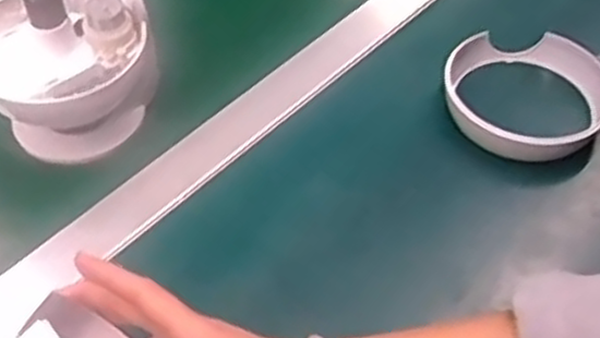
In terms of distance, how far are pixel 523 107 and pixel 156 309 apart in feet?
1.18

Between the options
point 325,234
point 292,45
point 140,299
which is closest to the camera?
point 140,299

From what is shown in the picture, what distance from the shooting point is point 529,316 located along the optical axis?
404mm

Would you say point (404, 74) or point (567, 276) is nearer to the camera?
point (567, 276)

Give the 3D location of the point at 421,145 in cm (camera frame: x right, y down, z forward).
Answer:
(8.6, -1.7, 57.1)

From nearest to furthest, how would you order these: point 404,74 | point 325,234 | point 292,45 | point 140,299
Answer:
point 140,299
point 325,234
point 404,74
point 292,45

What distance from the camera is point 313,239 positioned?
52.8cm

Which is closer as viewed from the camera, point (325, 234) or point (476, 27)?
point (325, 234)

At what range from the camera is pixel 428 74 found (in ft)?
1.98

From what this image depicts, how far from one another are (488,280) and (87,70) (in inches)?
11.45

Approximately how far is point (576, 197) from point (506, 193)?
4.6 centimetres

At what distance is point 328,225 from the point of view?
1.745 feet

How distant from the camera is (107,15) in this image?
1.703 feet

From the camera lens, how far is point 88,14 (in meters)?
0.53

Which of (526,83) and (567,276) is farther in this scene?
(526,83)

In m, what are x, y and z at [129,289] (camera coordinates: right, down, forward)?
(-0.084, 0.059, 0.397)

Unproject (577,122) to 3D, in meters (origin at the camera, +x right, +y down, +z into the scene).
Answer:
(0.212, -0.035, 0.616)

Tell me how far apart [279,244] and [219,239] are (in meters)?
0.04

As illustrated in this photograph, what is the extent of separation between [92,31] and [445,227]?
264mm

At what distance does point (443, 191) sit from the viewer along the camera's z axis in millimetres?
552

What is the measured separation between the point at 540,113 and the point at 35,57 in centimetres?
37.4

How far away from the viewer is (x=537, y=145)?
544 mm

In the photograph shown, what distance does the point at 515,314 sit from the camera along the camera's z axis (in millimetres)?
404
